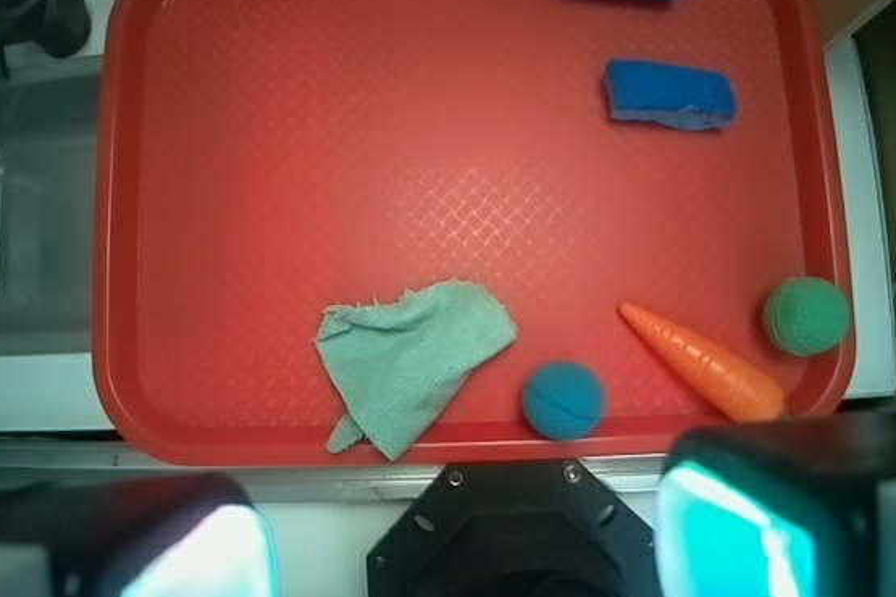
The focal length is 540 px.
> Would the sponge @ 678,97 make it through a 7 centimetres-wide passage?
yes
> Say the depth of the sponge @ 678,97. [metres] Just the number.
0.288
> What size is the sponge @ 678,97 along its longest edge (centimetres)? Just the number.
7.3
